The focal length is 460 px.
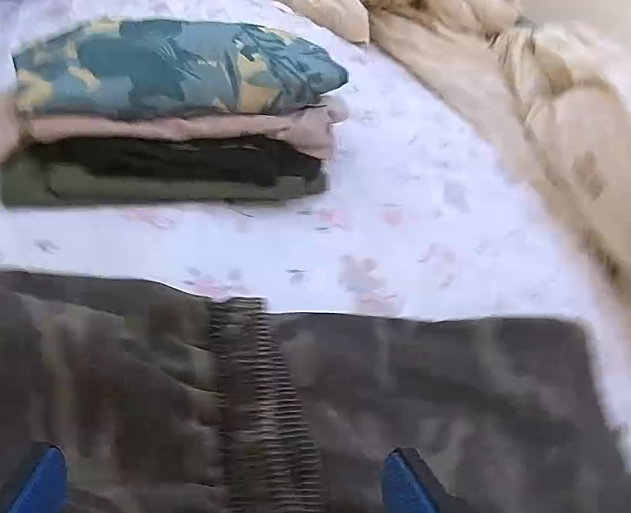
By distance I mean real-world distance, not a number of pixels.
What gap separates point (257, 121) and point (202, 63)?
0.077 m

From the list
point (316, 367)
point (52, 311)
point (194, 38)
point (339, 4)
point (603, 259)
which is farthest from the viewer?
point (339, 4)

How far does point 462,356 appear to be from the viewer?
40.9 centimetres

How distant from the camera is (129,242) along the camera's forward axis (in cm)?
36.1

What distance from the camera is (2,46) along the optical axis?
476 millimetres

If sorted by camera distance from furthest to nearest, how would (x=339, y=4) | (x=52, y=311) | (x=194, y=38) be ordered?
(x=339, y=4), (x=194, y=38), (x=52, y=311)

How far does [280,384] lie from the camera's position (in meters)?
0.297

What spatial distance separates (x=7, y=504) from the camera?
63mm

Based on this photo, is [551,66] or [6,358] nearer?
[6,358]

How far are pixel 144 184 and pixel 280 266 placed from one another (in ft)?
0.481

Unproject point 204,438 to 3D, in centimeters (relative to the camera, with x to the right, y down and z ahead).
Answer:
(-6.5, 11.1, 25.4)

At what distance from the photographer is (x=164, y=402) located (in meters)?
0.252

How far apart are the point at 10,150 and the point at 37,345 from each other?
0.229 m

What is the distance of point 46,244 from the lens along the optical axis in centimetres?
32.4

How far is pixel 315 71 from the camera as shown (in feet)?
1.460

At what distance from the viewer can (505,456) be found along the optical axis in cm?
36.1

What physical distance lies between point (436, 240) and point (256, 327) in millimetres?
293

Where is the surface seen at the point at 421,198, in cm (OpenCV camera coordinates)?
(13.9, -7.8, 58.2)

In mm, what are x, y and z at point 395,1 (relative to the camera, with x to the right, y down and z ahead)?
(220, -615, 962)

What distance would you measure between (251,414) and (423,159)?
0.496m

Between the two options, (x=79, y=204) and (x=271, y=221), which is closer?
(x=79, y=204)

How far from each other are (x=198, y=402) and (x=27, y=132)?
0.931 feet

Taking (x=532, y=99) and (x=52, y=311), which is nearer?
(x=52, y=311)
